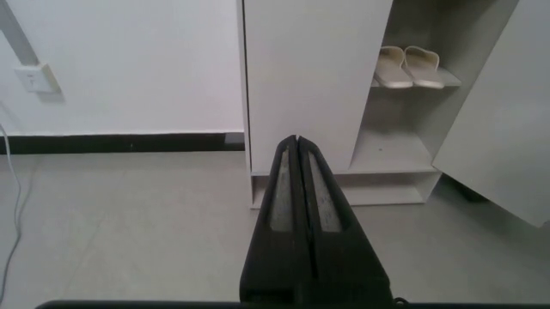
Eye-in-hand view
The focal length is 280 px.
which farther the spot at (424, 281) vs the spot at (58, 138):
the spot at (58, 138)
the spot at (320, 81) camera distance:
56 cm
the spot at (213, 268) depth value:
72 cm
